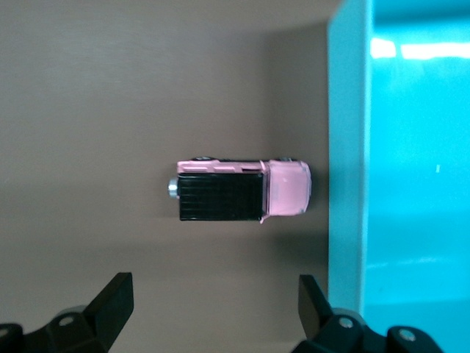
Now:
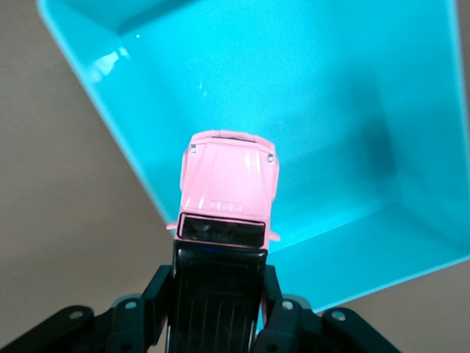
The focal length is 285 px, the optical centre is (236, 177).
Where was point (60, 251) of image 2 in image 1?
[164, 233]
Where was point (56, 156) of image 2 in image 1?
[219, 125]
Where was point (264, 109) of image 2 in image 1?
[448, 146]
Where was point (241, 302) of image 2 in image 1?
moved
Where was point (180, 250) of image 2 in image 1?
moved
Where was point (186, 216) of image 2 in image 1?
moved
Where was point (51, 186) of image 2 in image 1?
[194, 155]
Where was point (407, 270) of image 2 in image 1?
out of view
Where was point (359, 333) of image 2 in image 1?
on the gripper
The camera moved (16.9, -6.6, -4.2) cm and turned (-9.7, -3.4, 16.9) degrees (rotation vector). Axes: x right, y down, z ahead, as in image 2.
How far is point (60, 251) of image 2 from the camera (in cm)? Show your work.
In image 1: (164, 233)
Lens distortion: small
Corrected for the turn = (164, 233) rotated by (9.7, 3.4, -16.9) degrees = (195, 200)
Disparity in x = 195 − 60 = 135 px
Pixels from centre = 195 − 236 = -41 px
Depth = (focal length × move right − pixels from centre × move ahead) / disparity = (285 × 16.9 − (-41) × (-4.2)) / 135 = (4816.5 − 172.2) / 135 = 4644.3 / 135 = 34.4 cm
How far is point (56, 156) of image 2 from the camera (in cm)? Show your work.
In image 1: (219, 125)
Lens distortion: small
Corrected for the turn = (219, 125) rotated by (9.7, 3.4, -16.9) degrees = (213, 79)
Disparity in x = 213 − 56 = 157 px
Pixels from centre = 213 − 236 = -23 px
Depth = (focal length × move right − pixels from centre × move ahead) / disparity = (285 × 16.9 − (-23) × (-4.2)) / 157 = (4816.5 − 96.6) / 157 = 4719.9 / 157 = 30.1 cm
